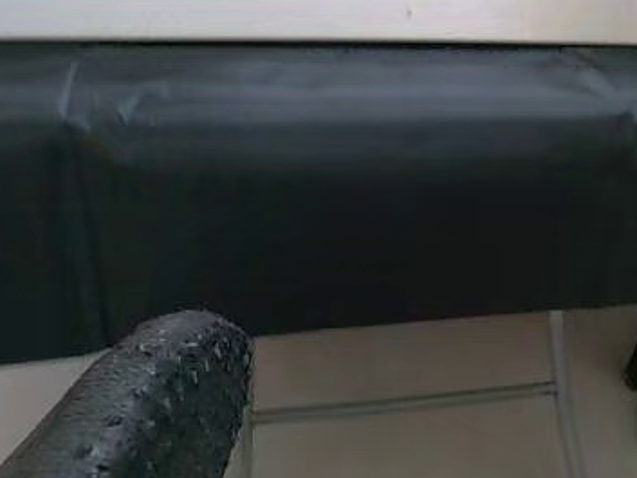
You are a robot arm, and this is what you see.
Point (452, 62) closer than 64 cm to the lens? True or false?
true
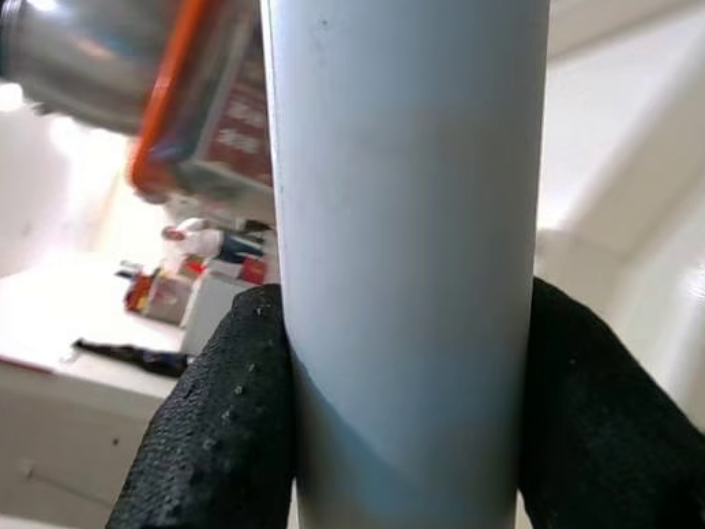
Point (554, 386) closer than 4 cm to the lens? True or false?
false
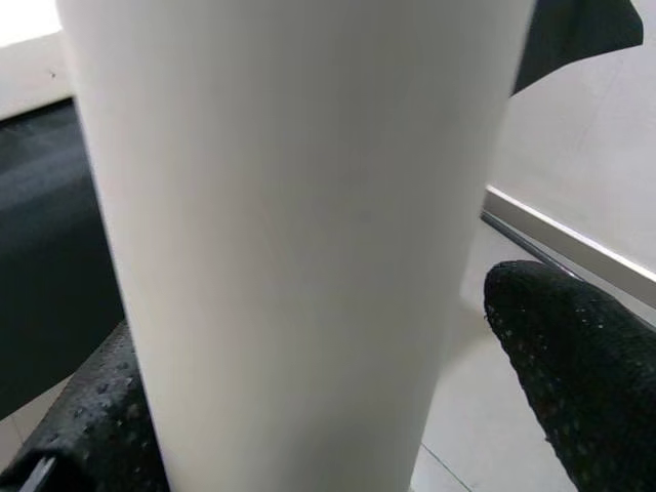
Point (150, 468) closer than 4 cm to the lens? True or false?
false
